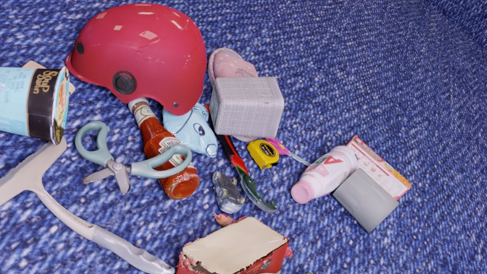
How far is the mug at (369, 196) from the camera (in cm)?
113.0
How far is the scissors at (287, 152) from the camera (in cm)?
114.6
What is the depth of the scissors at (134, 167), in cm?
83.5
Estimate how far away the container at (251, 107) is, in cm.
103.5
